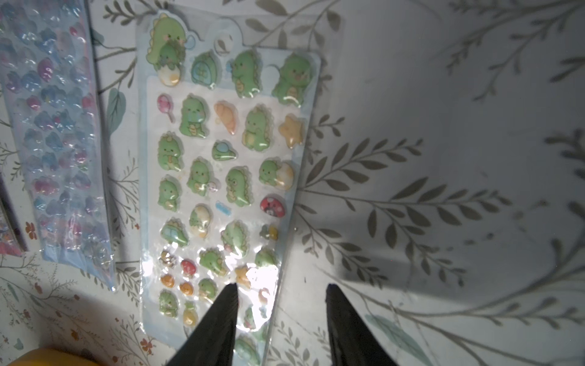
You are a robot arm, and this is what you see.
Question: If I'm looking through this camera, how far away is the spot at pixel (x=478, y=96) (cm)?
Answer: About 7.0 centimeters.

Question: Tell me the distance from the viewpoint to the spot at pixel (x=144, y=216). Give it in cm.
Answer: It's 13.3 centimeters away.

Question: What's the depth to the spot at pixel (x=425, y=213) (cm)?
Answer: About 8.3 centimeters from the camera.

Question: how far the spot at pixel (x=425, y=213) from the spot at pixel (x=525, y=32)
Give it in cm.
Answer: Just about 6.1 centimeters.

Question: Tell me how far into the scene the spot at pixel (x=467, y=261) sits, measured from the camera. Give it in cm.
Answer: 8.1 centimeters, roughly.

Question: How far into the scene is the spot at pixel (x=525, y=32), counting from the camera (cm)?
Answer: Around 6.4 centimeters.

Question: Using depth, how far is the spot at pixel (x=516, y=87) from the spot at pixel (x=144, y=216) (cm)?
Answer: About 18.6 centimeters, straight-line.

